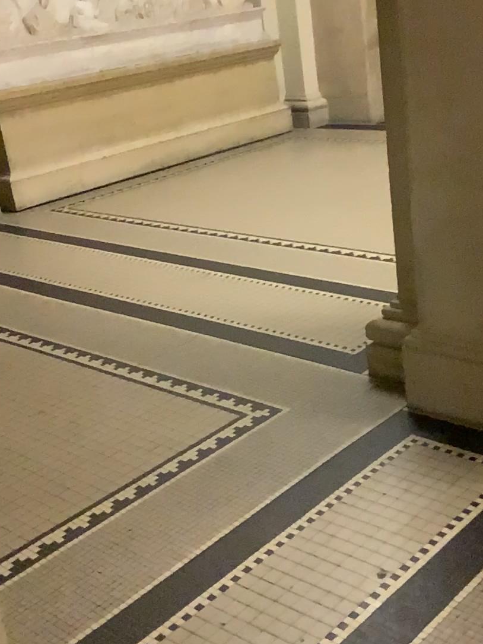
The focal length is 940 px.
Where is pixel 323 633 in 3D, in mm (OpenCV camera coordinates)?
(175, 665, 2029)

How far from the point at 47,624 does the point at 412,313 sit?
1.37 meters

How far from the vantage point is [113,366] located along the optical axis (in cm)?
361

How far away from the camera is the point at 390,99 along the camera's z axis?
2.88 meters

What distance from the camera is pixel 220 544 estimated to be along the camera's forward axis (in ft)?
7.90

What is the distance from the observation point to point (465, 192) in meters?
2.59

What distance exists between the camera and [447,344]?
277 cm

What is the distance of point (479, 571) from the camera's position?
2145 mm

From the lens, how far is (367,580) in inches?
85.8

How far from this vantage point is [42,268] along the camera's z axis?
4849 mm

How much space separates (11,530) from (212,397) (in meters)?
0.87

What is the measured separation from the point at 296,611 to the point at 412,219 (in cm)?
122

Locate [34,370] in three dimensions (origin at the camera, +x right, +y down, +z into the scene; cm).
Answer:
(-79, 18, 366)

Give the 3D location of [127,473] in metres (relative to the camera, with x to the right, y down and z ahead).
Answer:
(-0.33, 0.44, 2.81)

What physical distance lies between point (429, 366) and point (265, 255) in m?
1.93

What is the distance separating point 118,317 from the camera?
4.10 m
